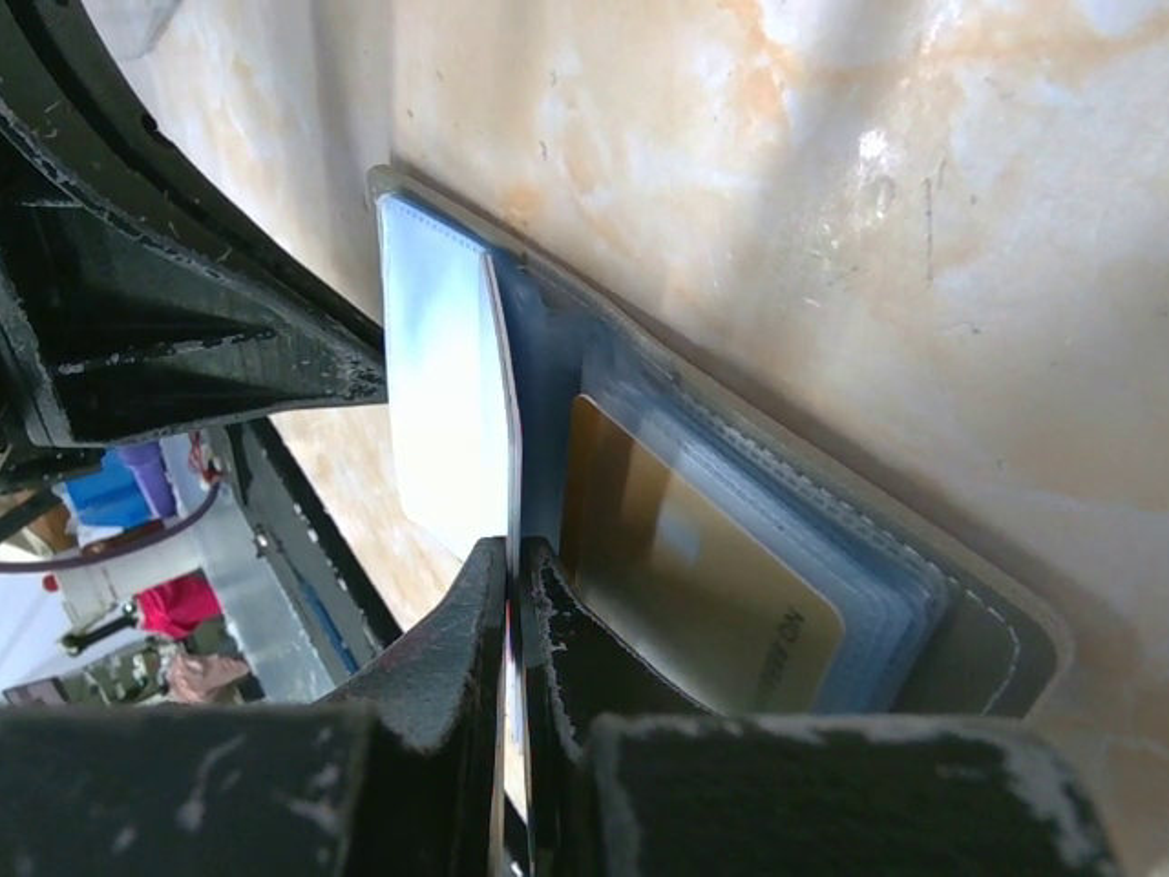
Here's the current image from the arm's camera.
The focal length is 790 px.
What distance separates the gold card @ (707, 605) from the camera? 11.6 centimeters.
